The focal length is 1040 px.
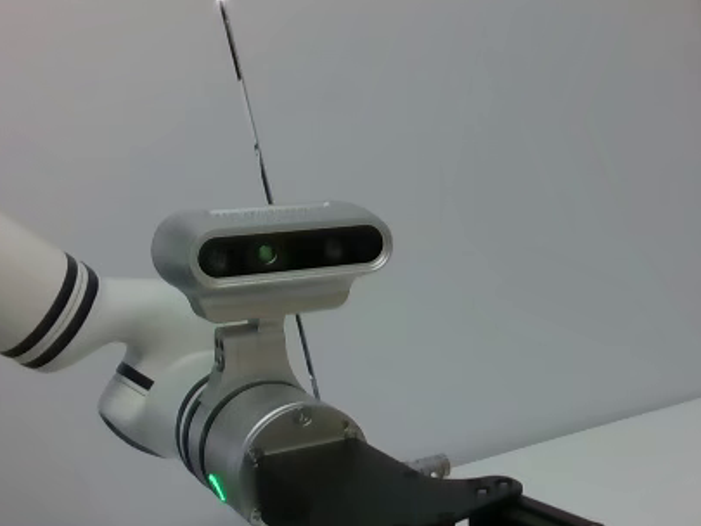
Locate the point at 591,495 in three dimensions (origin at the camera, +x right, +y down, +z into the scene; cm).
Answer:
(17.1, 16.6, 73.2)

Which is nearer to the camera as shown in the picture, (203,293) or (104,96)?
(203,293)

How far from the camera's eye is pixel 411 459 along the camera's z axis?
89.0cm

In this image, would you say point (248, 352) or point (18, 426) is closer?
point (248, 352)

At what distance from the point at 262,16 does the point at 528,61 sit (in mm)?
223

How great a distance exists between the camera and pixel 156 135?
0.85 m

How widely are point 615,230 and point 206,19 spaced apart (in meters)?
0.38

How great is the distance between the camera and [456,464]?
35.16 inches

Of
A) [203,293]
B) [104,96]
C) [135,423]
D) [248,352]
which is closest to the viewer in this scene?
[203,293]

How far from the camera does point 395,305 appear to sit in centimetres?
88.3

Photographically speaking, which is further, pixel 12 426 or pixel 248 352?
pixel 12 426

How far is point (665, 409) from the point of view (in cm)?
90.8

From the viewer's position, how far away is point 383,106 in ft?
2.87

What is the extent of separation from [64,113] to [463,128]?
31.7 centimetres

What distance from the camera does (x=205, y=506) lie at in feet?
2.86

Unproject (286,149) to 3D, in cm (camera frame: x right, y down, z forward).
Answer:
(-5.2, -9.2, 86.6)

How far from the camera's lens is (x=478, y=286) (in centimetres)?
89.1

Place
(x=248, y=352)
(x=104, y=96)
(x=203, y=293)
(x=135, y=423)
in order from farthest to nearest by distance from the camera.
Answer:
(x=104, y=96) → (x=135, y=423) → (x=248, y=352) → (x=203, y=293)

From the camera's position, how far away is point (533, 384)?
901 millimetres

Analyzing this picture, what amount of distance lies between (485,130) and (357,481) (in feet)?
1.79

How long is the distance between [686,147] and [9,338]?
60.6 cm

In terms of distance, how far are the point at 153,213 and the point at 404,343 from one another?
0.758ft

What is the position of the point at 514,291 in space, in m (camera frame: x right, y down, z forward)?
(0.142, 0.024, 0.895)
